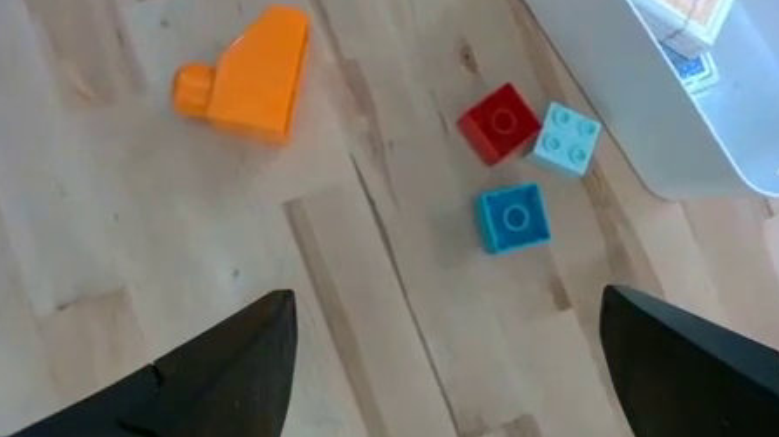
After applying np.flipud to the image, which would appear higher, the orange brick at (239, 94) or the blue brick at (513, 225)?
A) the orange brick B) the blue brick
B) the blue brick

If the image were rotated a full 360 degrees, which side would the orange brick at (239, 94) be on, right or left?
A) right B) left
B) left

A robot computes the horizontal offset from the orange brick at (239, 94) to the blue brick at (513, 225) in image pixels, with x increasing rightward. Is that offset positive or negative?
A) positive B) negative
A) positive

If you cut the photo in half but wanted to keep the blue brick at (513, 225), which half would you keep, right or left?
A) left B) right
B) right

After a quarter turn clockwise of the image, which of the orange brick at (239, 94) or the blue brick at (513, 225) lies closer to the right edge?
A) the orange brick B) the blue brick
A) the orange brick

